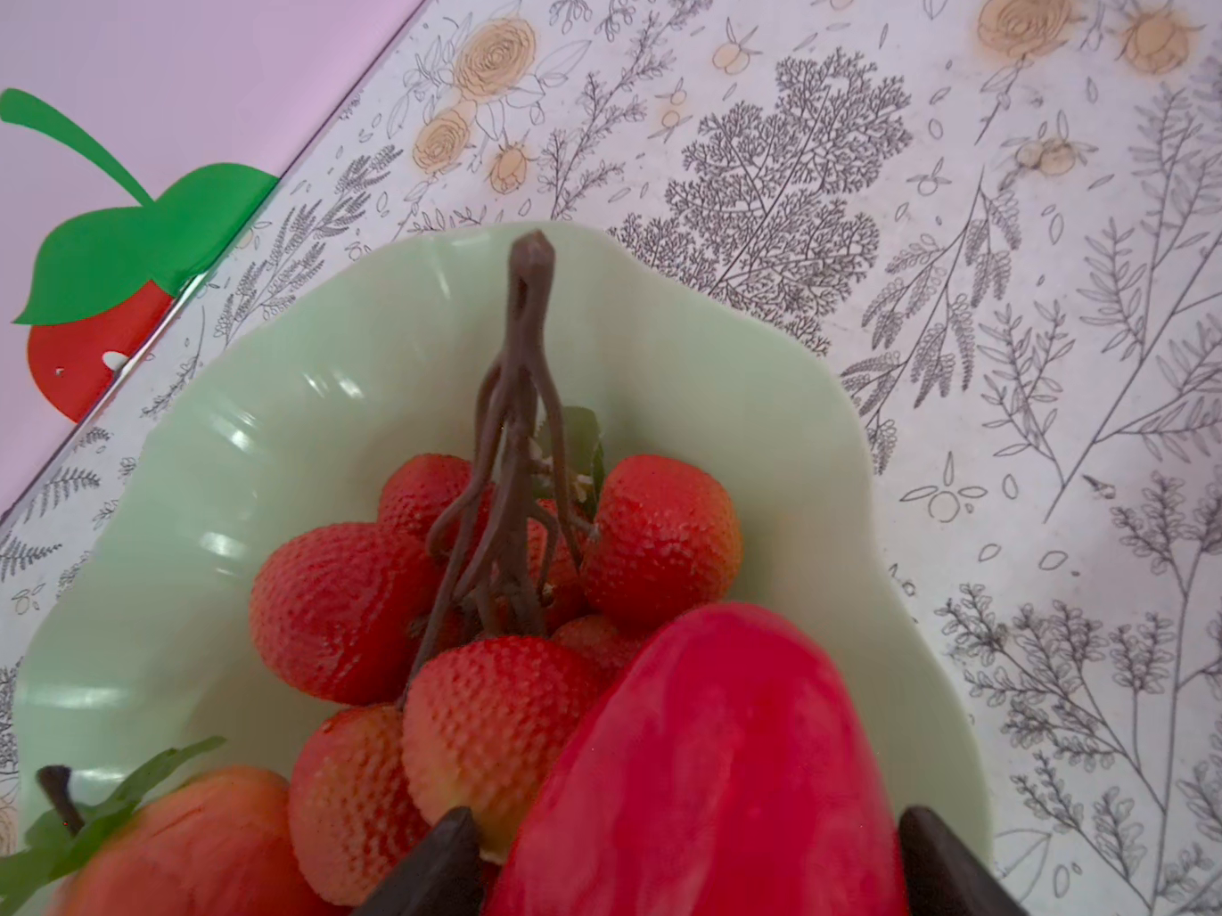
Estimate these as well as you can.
Input: If x were measured rightward from the left edge, which of the fruit bowl located at (345, 390) and the image centre would have the higher x, the object or the centre?
(a) the object
(b) the centre
Output: b
Input: Viewed in portrait after an anticlockwise quarter-turn, does the fruit bowl located at (345, 390) lie toward the top or bottom?
(a) bottom
(b) top
Output: a
